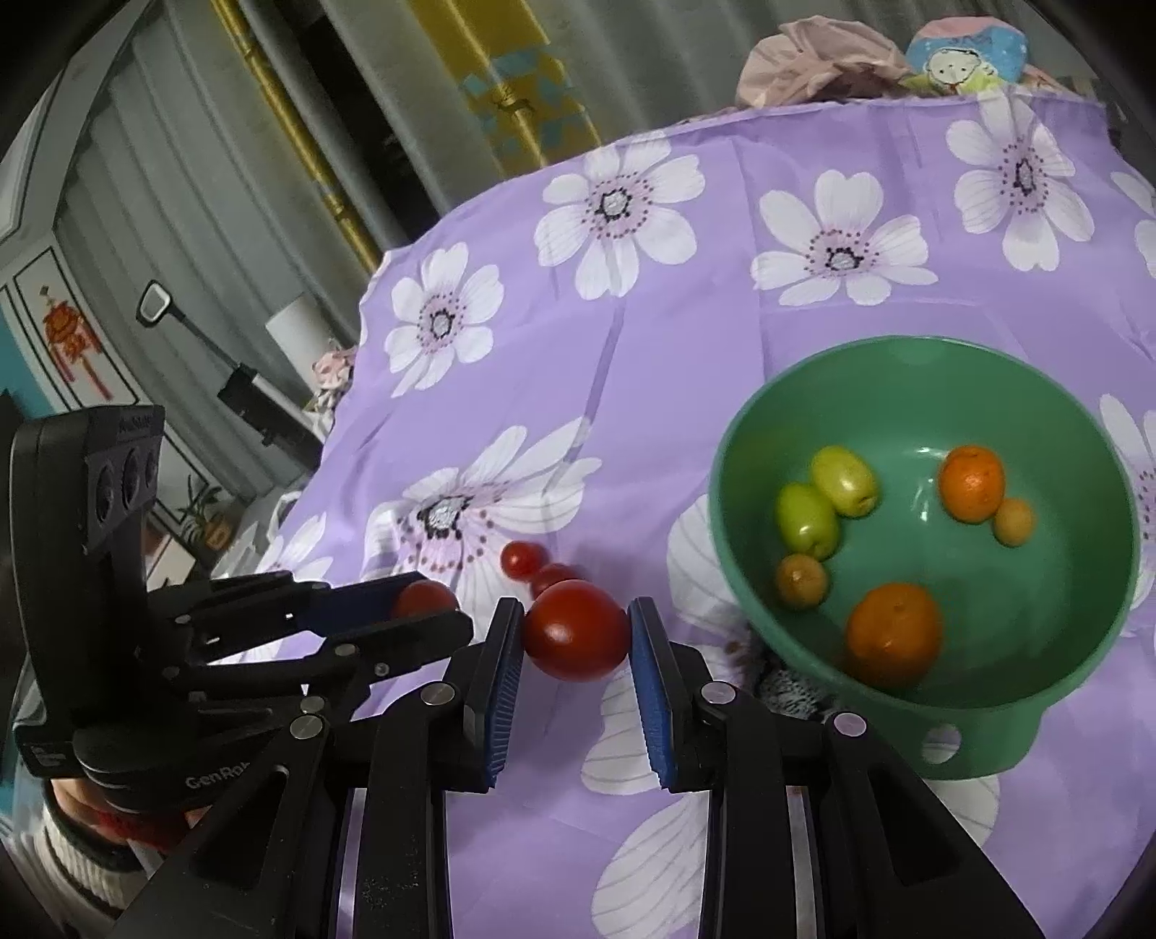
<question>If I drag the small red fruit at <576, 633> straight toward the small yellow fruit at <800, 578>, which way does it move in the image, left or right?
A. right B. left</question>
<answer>A</answer>
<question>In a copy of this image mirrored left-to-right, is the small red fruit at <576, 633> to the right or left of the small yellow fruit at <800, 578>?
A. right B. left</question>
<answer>A</answer>
